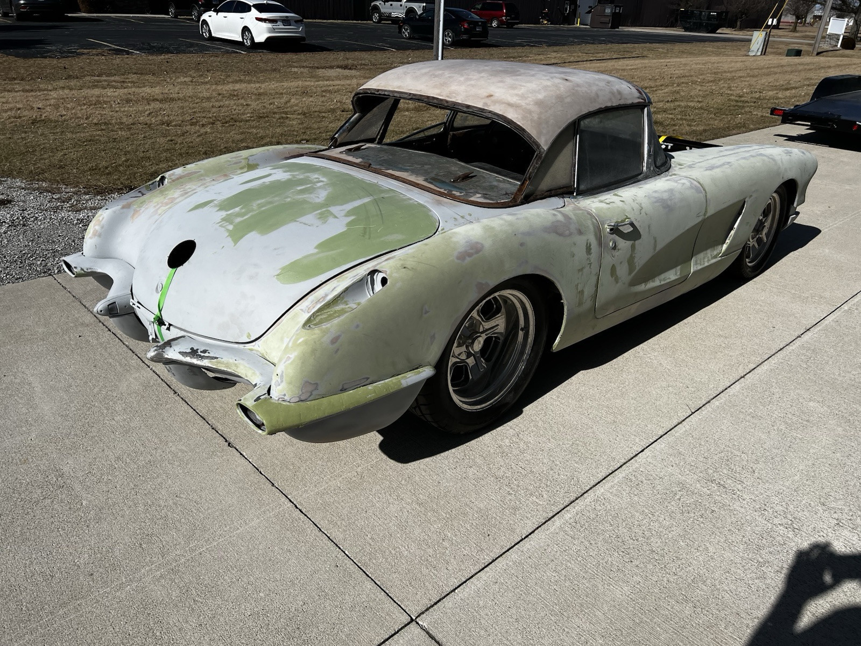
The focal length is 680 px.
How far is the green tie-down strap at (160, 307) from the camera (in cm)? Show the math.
Edge pixels: (170, 269), (156, 337)
Physical size ≈ 27.6 cm
Size in the image = √((170 - 156)² + (337 - 269)²) = 69 px
Depth = focal length · physical size / size in the image = 680 · 27.6 / 69 = 272.0 cm
